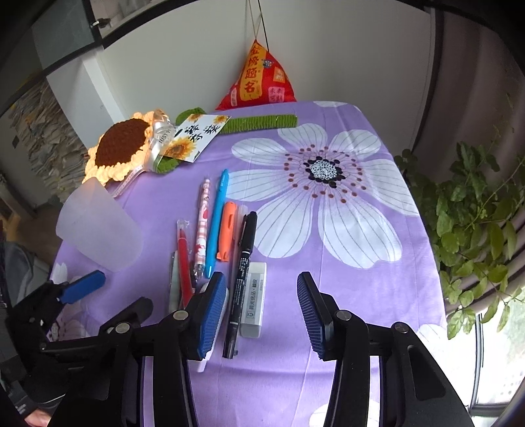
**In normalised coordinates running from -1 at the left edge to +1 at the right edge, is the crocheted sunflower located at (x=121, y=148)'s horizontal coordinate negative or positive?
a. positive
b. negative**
b. negative

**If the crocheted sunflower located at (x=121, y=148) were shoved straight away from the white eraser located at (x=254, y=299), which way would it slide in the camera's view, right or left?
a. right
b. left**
b. left

